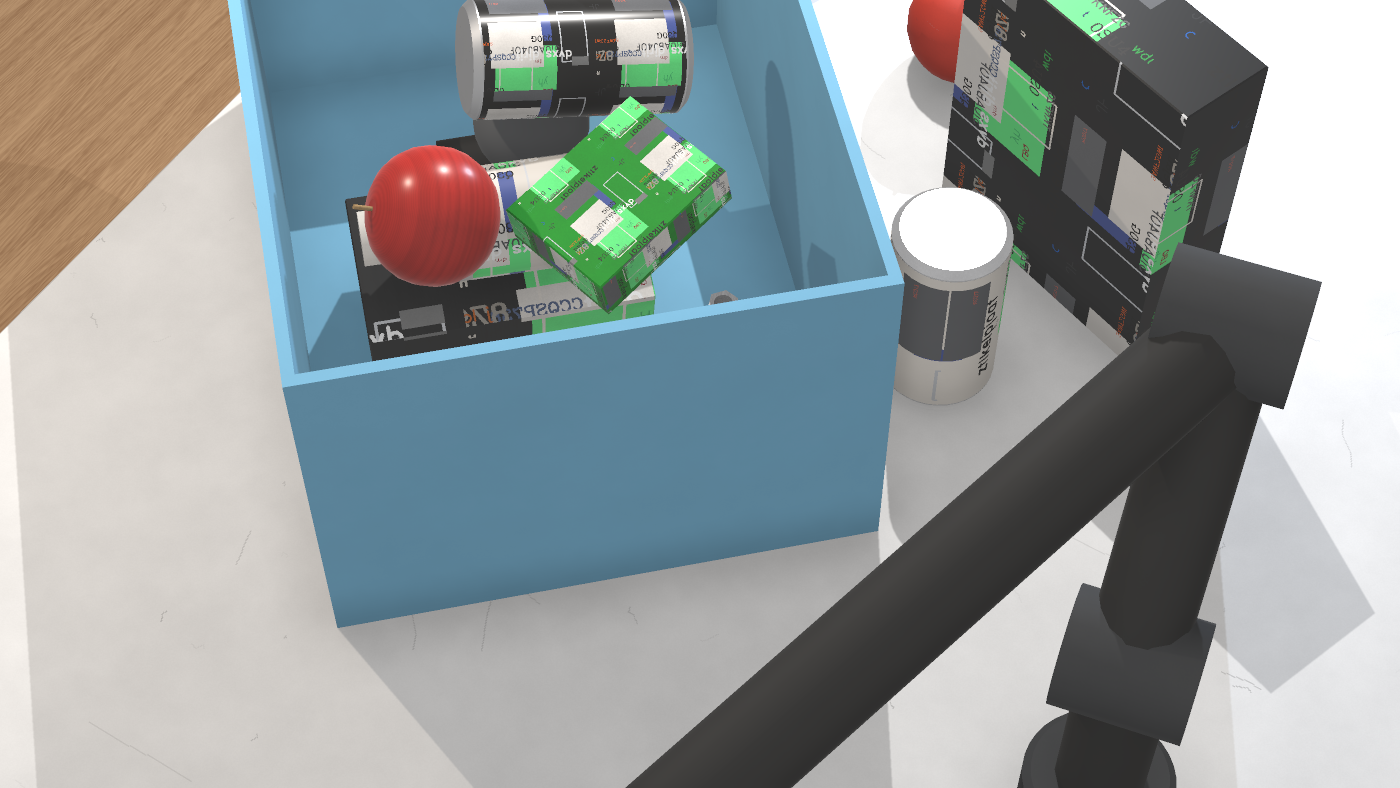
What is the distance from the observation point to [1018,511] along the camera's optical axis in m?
1.057

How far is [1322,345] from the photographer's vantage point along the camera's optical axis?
1462 millimetres

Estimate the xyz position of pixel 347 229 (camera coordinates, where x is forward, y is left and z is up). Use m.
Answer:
(1.510, 0.212, 0.099)

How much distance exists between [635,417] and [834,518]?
6.54 inches

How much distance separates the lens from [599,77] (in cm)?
136.0

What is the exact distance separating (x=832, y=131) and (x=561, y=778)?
362 millimetres

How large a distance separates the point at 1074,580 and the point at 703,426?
0.240 metres

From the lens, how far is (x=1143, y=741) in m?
1.190

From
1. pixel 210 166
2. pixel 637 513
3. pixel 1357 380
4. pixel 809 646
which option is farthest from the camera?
pixel 210 166

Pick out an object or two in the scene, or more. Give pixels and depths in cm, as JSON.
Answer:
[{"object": "box", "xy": [1102, 142], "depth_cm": 135.5}]

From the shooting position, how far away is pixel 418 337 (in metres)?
1.386

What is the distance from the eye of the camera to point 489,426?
1232mm

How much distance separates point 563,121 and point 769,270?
162mm

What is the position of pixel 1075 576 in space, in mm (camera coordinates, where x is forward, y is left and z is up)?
(1370, -205, -100)

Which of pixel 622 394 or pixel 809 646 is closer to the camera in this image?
pixel 809 646

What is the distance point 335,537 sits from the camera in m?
1.281

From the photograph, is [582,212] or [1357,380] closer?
[582,212]

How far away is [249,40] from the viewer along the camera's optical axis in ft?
4.461
